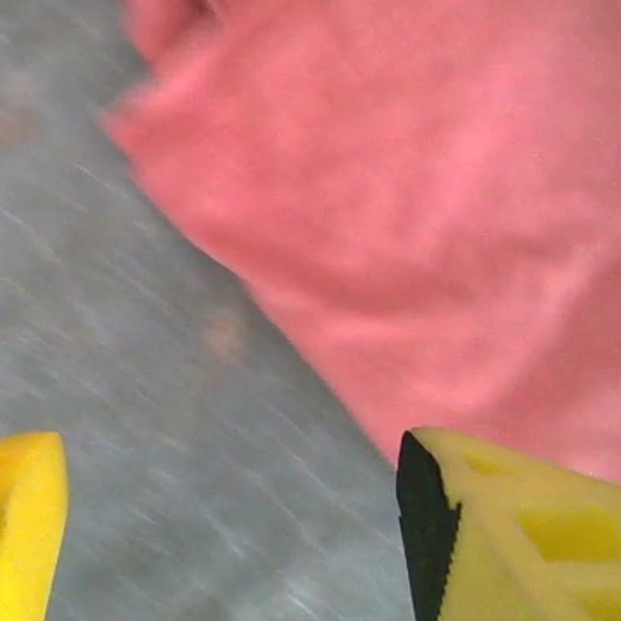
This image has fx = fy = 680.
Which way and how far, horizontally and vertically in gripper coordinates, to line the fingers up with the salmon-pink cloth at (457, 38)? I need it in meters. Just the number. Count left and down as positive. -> -0.068, -0.031
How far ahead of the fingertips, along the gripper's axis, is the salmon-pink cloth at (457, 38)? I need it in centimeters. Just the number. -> 13.5
